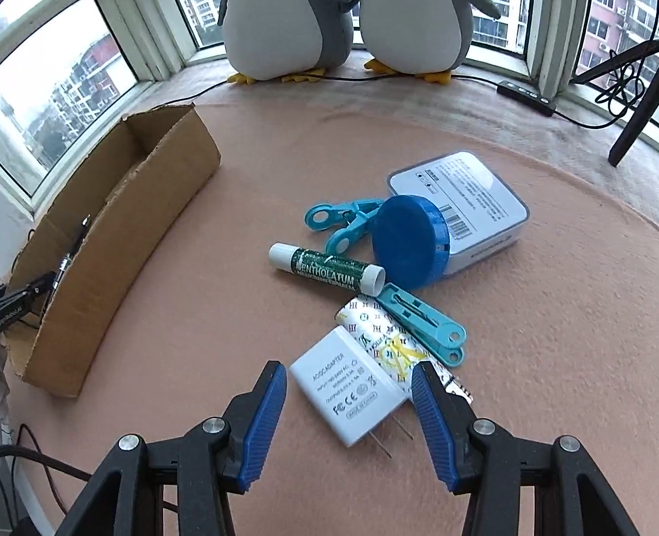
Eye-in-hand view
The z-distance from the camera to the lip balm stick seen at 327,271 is 160 millimetres.
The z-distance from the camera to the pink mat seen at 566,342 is 128 millimetres.
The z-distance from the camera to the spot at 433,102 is 257 millimetres.
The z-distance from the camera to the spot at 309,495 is 120 millimetres.
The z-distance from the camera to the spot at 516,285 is 152 millimetres.
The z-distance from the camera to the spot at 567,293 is 142 millimetres.
